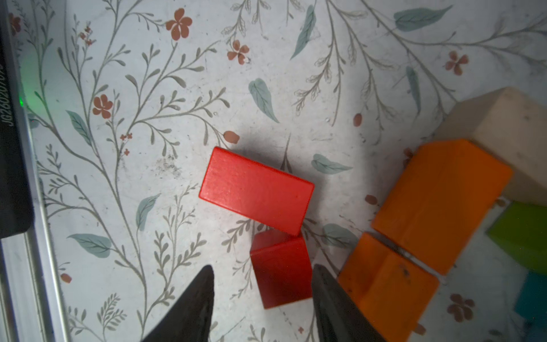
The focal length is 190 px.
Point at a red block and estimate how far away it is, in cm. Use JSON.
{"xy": [265, 194], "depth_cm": 10.1}
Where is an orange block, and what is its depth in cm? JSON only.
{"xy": [390, 287], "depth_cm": 9.9}
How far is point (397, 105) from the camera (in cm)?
12.3
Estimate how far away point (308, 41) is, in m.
0.13
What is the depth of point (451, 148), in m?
0.10
